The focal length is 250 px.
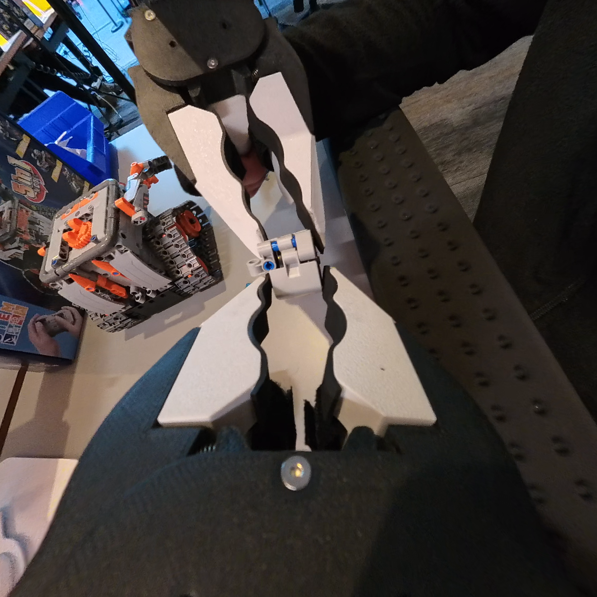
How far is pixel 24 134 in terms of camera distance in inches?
14.13

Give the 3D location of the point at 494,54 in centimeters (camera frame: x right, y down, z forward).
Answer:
(22.0, -27.3, 28.1)

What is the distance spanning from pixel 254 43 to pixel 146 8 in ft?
0.198

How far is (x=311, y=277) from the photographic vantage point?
12.4 centimetres

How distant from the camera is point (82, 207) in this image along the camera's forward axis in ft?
0.829

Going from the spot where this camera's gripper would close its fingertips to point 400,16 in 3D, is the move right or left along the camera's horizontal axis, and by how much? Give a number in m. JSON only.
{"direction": "right", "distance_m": 0.100}

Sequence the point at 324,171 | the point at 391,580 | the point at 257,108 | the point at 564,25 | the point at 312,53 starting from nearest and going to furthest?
the point at 391,580, the point at 257,108, the point at 564,25, the point at 312,53, the point at 324,171

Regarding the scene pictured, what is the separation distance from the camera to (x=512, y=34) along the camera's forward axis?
0.836ft

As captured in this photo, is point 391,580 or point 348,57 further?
point 348,57

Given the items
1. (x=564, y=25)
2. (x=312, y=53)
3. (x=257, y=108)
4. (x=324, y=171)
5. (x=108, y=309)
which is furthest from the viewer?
(x=324, y=171)

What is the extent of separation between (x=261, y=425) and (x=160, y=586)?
205 millimetres

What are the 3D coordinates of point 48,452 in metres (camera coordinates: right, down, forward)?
(-0.297, 0.182, 0.297)

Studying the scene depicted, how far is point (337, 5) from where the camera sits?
25.4cm

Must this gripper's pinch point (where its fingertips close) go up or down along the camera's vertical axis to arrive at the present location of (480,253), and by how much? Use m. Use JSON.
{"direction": "up", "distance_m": 0.021}

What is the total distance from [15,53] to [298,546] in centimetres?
313.2

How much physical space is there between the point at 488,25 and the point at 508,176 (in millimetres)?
165

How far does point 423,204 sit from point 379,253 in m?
0.064

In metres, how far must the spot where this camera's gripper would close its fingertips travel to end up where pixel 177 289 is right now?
0.199

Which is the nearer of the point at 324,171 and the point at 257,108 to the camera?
the point at 257,108

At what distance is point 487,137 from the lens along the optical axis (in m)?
1.135

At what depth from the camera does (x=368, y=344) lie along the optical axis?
0.084 m

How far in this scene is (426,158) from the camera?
0.258m

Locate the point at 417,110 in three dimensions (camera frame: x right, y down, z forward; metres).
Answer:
(0.633, -0.997, 1.331)

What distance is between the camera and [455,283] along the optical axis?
20.3cm

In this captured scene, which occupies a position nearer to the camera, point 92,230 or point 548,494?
point 548,494

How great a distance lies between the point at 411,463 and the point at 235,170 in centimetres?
17.4

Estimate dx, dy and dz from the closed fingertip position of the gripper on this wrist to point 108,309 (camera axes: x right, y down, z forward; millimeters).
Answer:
(-207, 28, 122)
